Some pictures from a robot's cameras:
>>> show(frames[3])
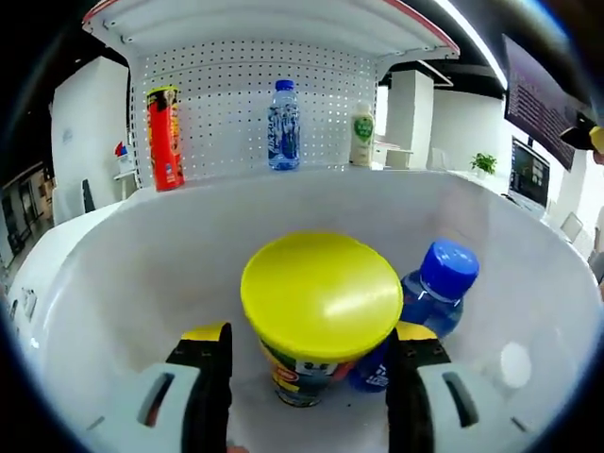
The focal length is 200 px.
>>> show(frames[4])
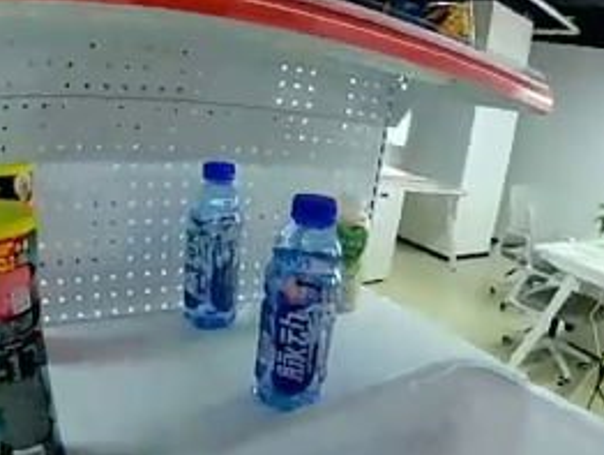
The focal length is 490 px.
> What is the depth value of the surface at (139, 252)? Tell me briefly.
Around 63.0 cm.
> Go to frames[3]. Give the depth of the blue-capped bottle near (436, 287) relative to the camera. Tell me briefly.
The blue-capped bottle near (436, 287) sits about 9.8 cm away.
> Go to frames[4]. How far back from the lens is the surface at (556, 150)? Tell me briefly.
I'd estimate 465.4 cm.
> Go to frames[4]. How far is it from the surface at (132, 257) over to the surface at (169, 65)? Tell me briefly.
The distance is about 25.3 cm.
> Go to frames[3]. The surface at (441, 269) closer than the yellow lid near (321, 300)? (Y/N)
N
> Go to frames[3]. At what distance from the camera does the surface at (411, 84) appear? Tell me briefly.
Roughly 289.5 cm from the viewpoint.
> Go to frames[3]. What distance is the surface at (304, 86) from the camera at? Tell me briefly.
Depth: 42.0 cm.
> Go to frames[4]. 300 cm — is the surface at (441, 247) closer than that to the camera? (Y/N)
N
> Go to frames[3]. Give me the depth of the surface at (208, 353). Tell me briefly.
Maybe 6.4 cm.
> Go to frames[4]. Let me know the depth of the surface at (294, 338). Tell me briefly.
Estimated at 42.5 cm.
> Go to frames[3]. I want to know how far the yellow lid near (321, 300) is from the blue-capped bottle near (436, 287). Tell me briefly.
About 7.8 cm.
